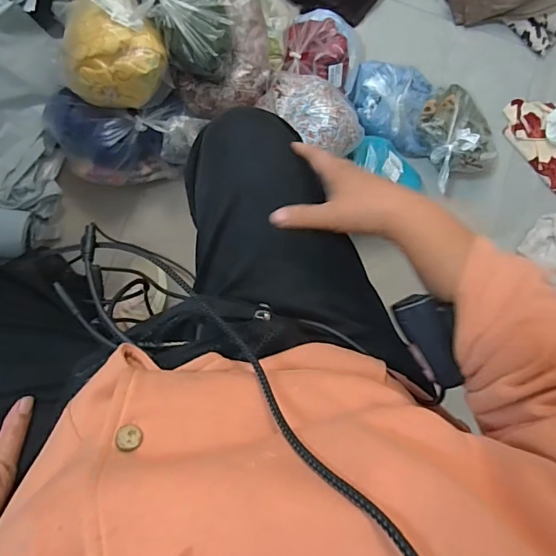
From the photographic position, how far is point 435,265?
0.353m

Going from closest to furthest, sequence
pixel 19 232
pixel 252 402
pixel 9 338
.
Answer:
pixel 252 402
pixel 9 338
pixel 19 232

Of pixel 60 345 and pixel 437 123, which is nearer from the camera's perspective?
pixel 60 345

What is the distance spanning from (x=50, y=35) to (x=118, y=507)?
922 mm

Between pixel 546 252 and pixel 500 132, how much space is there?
28.4cm

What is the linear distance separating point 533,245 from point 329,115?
584mm

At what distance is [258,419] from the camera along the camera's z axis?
30.3 centimetres

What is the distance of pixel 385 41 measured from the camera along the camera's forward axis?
3.153ft

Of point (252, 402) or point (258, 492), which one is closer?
point (258, 492)

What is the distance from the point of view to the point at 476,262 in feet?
1.113

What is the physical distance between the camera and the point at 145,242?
951 millimetres

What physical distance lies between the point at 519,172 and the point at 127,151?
84.5 centimetres

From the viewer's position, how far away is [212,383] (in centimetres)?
31.4

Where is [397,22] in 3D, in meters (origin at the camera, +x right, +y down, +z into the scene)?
(0.271, -0.580, 0.956)

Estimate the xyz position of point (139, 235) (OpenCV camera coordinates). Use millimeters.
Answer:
(-287, -95, 945)

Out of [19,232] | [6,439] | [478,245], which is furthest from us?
[19,232]

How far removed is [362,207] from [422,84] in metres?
0.686

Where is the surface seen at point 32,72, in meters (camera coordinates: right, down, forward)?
(-0.487, -0.409, 0.853)

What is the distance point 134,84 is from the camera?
2.329ft

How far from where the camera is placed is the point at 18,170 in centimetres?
85.7

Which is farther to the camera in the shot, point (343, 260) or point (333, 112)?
point (333, 112)

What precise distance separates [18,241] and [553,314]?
89.7cm

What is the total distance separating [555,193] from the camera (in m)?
1.016
